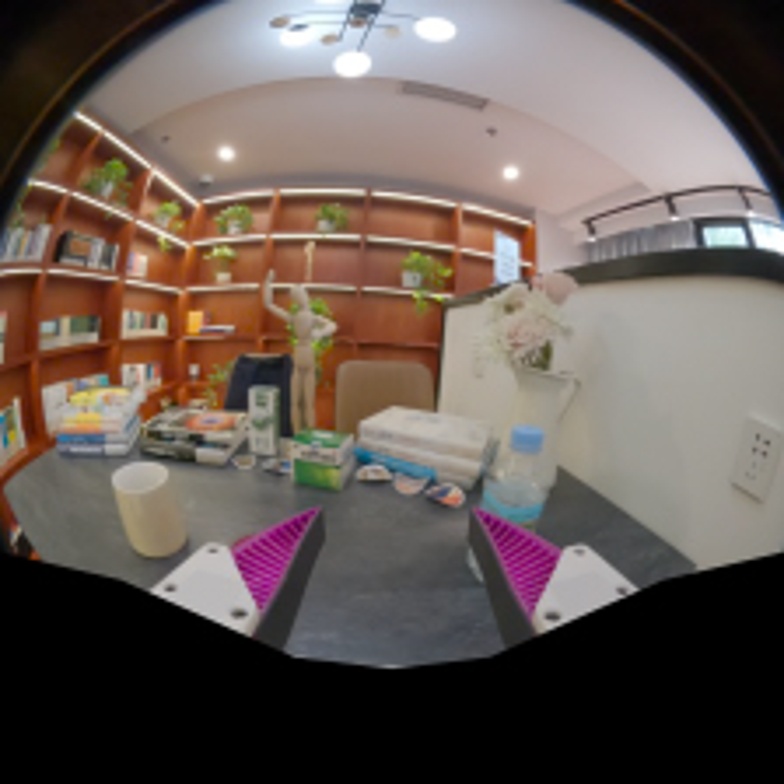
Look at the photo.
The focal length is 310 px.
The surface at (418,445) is 5.6 centimetres above the table.
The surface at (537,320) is 28.4 centimetres above the table.
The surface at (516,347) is 23.9 centimetres above the table.
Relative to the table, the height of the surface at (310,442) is 7.5 centimetres.
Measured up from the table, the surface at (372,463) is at 0.0 centimetres.
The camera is 24.5 centimetres above the table.
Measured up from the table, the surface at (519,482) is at 12.3 centimetres.
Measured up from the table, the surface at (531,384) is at 18.2 centimetres.
